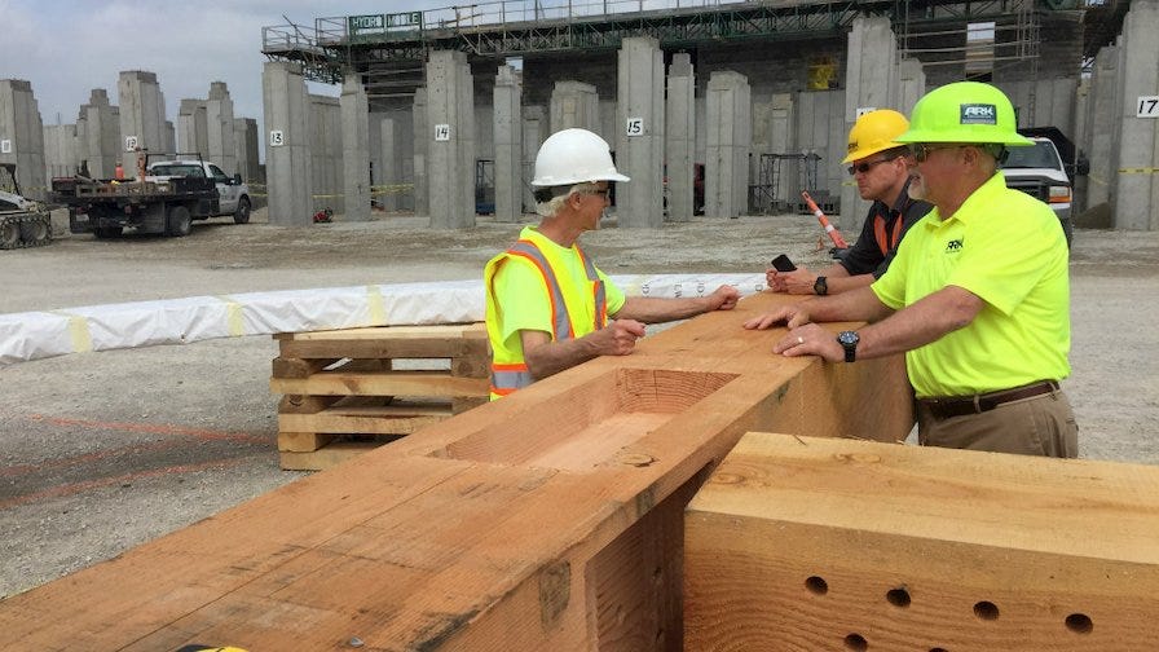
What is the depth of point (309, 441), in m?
5.63
